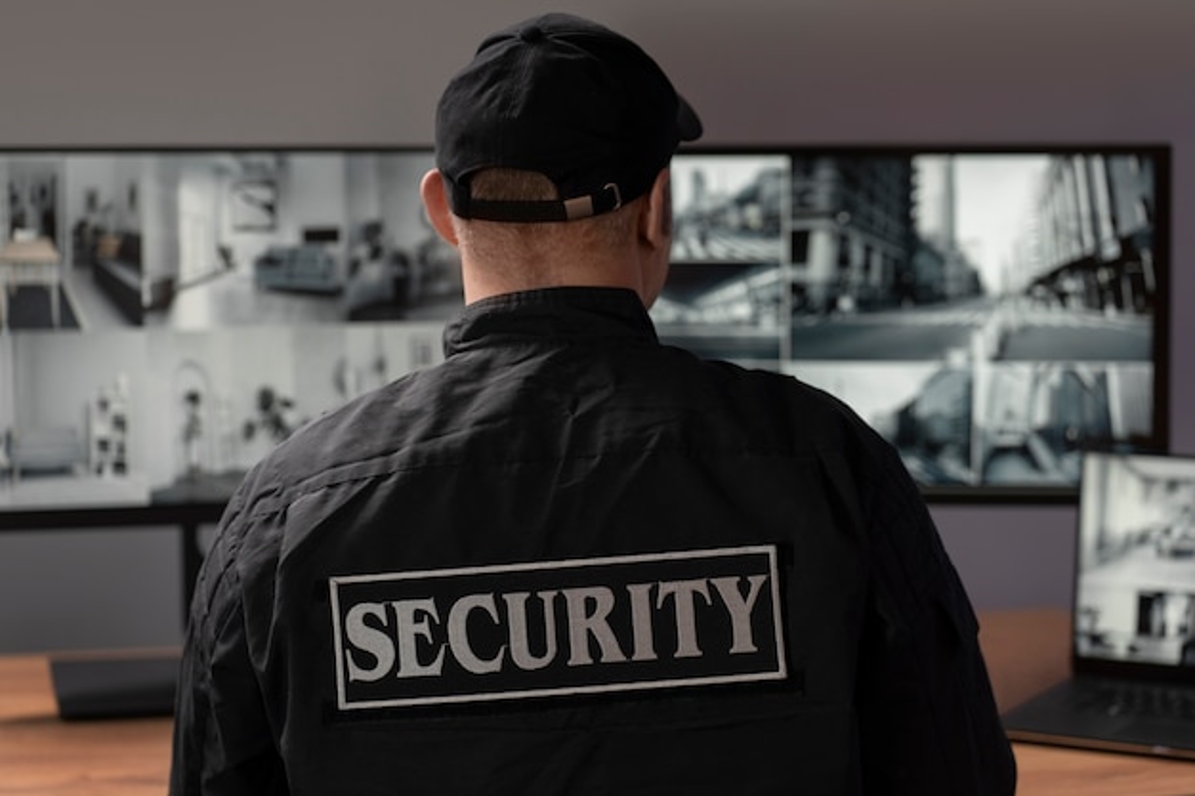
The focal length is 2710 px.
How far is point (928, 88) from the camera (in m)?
3.281
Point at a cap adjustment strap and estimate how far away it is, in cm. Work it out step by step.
Position in the image: (537, 207)
Endpoints: (453, 209), (621, 203)
Size in pixels = sqrt((621 - 453)**2 + (209 - 203)**2) = 168 px
Physical size ~ 11.7 cm
Distance from the camera = focal length * physical size / size in pixels = 2710 * 11.7 / 168 = 188.7 cm
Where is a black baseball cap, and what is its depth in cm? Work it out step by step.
Position in the image: (560, 119)
Endpoints: (436, 132), (691, 107)
Size in pixels = sqrt((691 - 436)**2 + (132 - 107)**2) = 256 px
Physical size ~ 18.0 cm
Distance from the camera = focal length * physical size / size in pixels = 2710 * 18.0 / 256 = 190.5 cm
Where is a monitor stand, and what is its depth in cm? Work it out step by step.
Position in the image: (115, 686)
Endpoints: (54, 688), (176, 682)
Size in pixels = sqrt((176 - 54)**2 + (688 - 682)**2) = 122 px
Physical size ~ 12.4 cm
Distance from the camera = focal length * physical size / size in pixels = 2710 * 12.4 / 122 = 275.4 cm
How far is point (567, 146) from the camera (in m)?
1.883
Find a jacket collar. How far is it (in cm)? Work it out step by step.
Position in the image: (550, 317)
Endpoints: (445, 329), (646, 312)
Size in pixels = sqrt((646 - 445)**2 + (329 - 312)**2) = 202 px
Physical size ~ 14.1 cm
Distance from the camera = focal length * physical size / size in pixels = 2710 * 14.1 / 202 = 189.2 cm
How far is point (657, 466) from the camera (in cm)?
183.8
